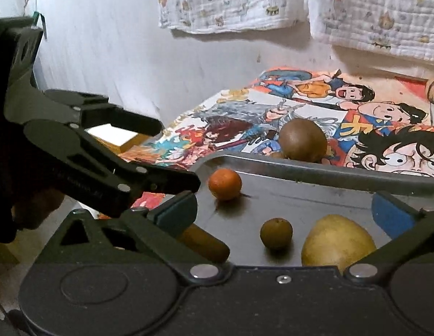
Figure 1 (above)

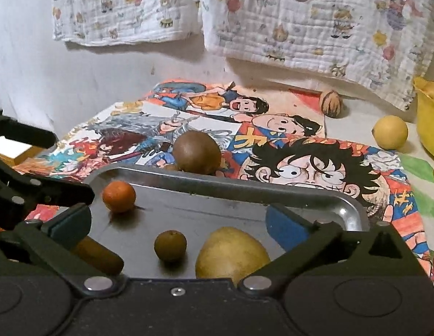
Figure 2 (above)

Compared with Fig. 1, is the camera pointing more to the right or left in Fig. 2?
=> right
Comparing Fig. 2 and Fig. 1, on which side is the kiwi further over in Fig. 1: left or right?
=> right
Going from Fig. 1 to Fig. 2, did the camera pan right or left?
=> right
